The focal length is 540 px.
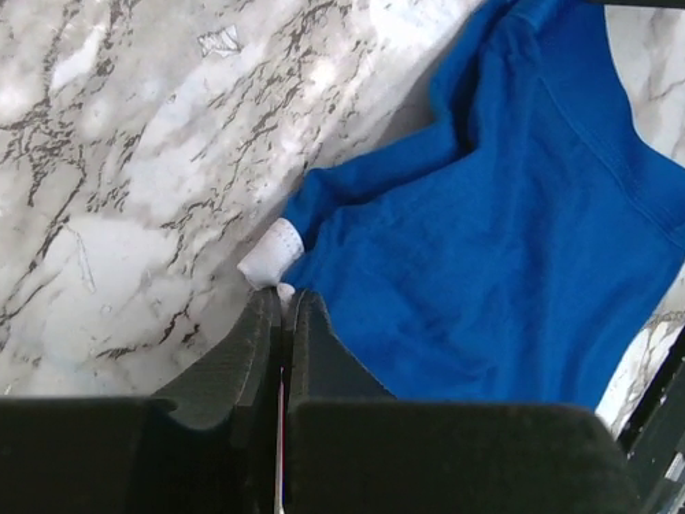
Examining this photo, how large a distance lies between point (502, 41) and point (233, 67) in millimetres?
98

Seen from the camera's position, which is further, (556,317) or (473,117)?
(556,317)

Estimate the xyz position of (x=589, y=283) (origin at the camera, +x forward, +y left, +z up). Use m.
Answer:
(0.234, -0.105, -0.011)

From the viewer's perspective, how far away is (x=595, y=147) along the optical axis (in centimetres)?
21.9

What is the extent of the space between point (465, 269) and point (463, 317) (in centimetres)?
1.8

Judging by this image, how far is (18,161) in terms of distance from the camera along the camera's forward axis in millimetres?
125

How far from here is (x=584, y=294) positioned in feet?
0.766

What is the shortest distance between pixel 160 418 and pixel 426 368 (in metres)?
0.170

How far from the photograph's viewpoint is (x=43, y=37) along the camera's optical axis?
122mm

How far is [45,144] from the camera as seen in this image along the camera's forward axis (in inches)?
5.03

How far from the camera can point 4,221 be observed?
12.7 cm

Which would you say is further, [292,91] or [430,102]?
[430,102]

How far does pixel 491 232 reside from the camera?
0.660ft

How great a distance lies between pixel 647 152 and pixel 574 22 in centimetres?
7.1

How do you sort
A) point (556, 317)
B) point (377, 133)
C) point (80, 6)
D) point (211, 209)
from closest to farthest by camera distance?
1. point (80, 6)
2. point (211, 209)
3. point (377, 133)
4. point (556, 317)

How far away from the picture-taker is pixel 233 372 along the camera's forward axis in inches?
3.44

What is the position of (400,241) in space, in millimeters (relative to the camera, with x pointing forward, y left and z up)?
(182, -19, 5)

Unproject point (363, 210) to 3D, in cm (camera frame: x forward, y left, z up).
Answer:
(17.0, -0.7, 1.5)

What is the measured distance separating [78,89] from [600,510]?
0.138 metres

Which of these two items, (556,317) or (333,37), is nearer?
(333,37)

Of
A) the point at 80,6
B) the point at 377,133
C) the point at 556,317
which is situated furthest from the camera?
the point at 556,317

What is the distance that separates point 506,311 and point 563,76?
92mm

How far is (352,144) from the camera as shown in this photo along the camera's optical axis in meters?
0.172
